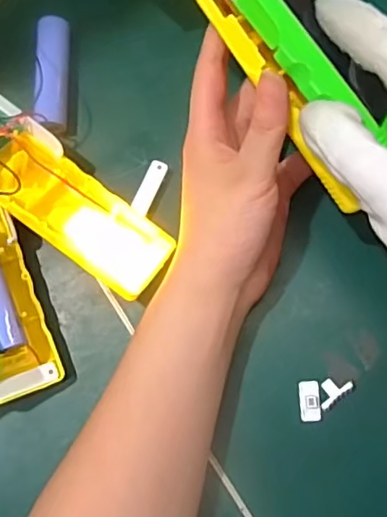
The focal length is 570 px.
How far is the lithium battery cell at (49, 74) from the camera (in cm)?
33.4
